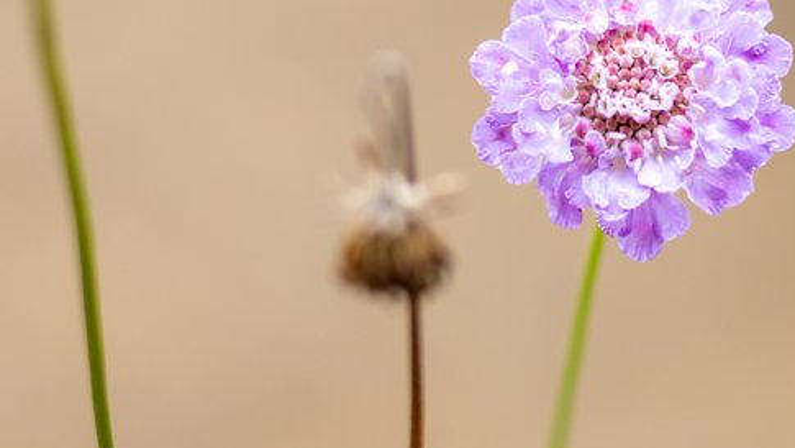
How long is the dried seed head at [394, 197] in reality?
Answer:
4 cm
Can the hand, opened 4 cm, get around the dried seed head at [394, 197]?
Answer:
yes
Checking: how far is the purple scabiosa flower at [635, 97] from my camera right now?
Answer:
33 cm
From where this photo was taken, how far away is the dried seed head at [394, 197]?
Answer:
37 cm
